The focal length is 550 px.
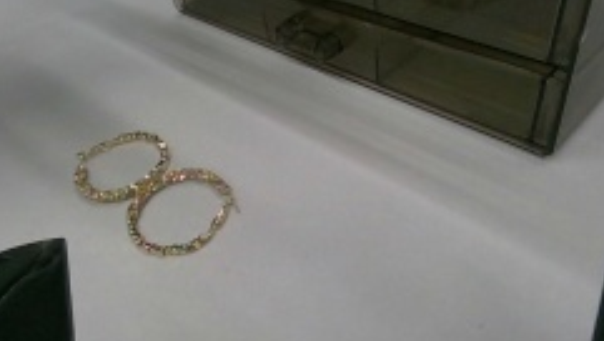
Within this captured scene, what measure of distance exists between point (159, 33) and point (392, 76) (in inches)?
6.05

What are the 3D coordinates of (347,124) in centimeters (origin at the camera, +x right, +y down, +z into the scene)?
(1.9, -2.0, 24.1)

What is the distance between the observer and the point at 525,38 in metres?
0.19

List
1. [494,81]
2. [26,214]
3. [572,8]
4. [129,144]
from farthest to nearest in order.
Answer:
[129,144] → [26,214] → [494,81] → [572,8]

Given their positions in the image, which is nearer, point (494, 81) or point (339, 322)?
point (339, 322)

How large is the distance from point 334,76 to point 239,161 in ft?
0.22

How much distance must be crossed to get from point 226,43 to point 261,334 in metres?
0.18

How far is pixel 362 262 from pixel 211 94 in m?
0.13

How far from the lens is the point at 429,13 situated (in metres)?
0.21

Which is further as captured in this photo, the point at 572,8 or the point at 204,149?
the point at 204,149

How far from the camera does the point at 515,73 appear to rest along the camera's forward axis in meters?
0.20

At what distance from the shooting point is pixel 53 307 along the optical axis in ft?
0.25

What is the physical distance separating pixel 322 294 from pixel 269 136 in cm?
8.6

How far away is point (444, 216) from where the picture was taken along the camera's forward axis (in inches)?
7.79

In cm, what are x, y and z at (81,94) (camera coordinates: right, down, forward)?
(-12.0, -4.1, 29.4)

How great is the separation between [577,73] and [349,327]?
0.11 metres

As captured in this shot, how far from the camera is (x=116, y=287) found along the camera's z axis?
19.8 centimetres

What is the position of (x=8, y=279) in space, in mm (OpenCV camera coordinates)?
(-40, 15, 70)

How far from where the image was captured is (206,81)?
0.28 m

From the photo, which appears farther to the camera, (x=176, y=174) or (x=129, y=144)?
(x=129, y=144)

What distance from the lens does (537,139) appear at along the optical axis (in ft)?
0.69

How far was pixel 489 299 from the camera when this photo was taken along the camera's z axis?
0.17m

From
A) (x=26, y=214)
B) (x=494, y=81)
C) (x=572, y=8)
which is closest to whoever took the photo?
(x=572, y=8)
